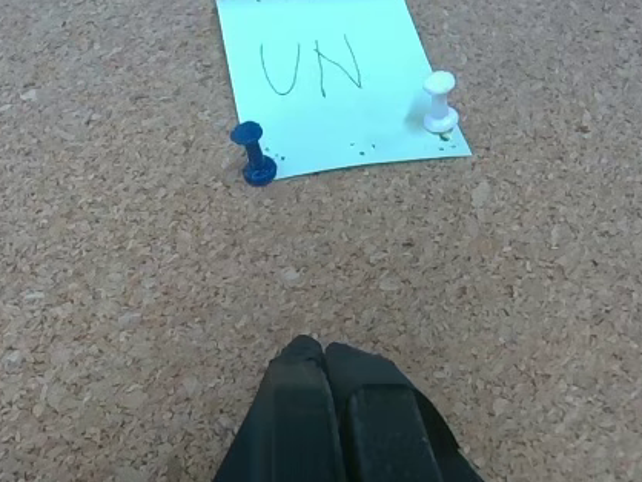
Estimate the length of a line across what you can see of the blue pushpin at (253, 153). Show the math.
Actual span ≈ 1.4 cm
Edges: (244, 123), (264, 184)
Apparent span = √((264 - 244)² + (184 - 123)²) = 64 px
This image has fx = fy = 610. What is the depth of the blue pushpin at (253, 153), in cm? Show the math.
Depth = focal length · actual span / apparent span = 610 · 1.4 / 64 = 13.3 cm
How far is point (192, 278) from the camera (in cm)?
11.8
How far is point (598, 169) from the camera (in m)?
0.14
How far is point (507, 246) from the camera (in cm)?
12.3
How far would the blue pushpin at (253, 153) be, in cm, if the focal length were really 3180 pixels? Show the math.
Depth = focal length · actual span / apparent span = 3180 · 1.4 / 64 = 69.6 cm
